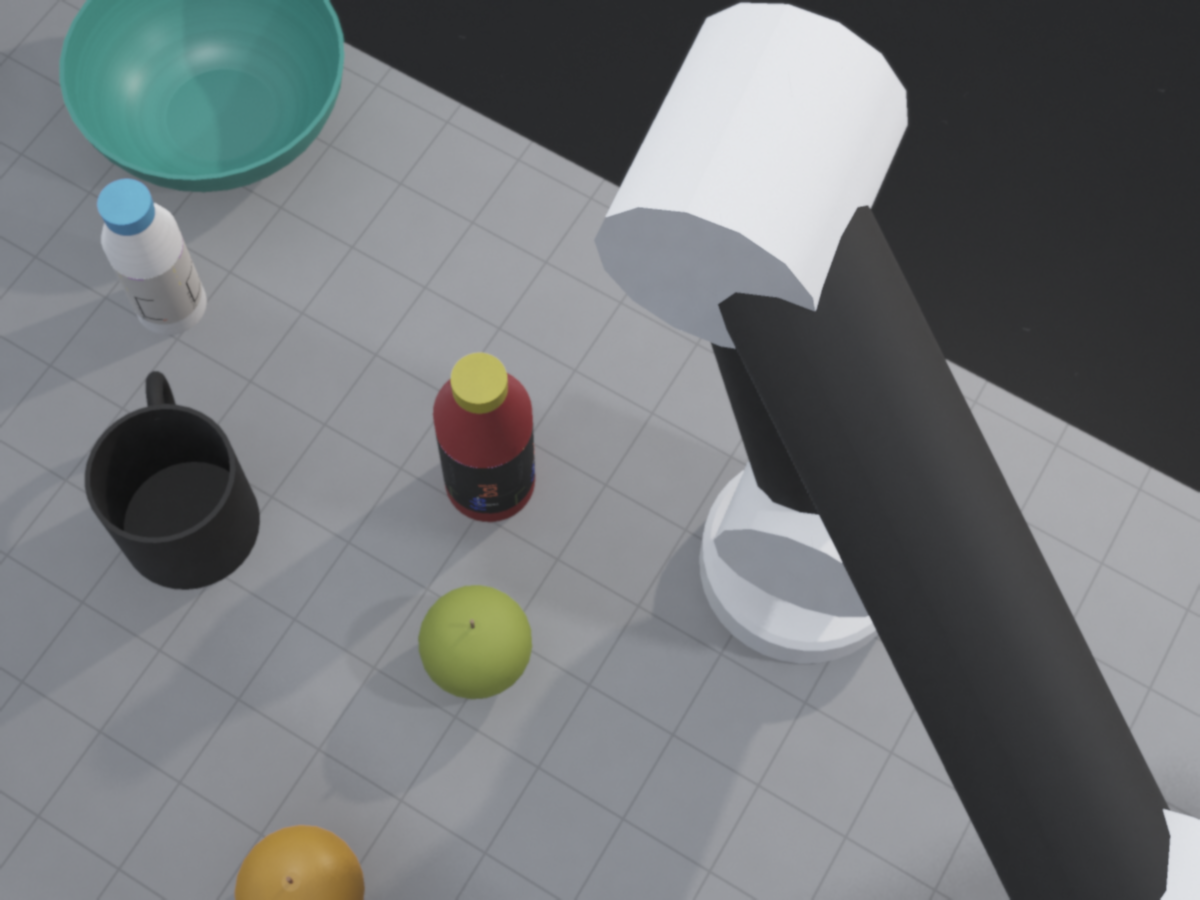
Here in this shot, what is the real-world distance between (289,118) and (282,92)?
2.2 cm

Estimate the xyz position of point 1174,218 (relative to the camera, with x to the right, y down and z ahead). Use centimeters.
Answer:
(70.6, -28.4, 206.3)

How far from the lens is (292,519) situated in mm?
1018

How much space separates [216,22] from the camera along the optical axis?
1.135 m

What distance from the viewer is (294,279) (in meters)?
1.082

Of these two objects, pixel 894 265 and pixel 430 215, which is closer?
pixel 894 265

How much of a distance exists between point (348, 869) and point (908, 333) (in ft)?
1.450

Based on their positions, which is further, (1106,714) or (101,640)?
(101,640)

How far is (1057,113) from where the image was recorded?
212.0cm

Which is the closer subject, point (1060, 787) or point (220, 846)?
point (1060, 787)

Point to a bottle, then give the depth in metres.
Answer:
(150, 259), 0.982 metres

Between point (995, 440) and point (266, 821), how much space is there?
1.625ft

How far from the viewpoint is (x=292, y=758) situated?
3.154 ft

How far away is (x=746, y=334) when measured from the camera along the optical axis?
0.652 m

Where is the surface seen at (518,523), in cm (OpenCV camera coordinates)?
(-4.9, 4.5, 102.0)

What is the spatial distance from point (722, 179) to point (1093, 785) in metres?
0.266

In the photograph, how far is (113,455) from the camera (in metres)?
0.966

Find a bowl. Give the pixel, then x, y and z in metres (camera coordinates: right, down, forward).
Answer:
[202, 85], at (-0.268, -0.246, 1.133)

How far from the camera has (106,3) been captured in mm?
1095
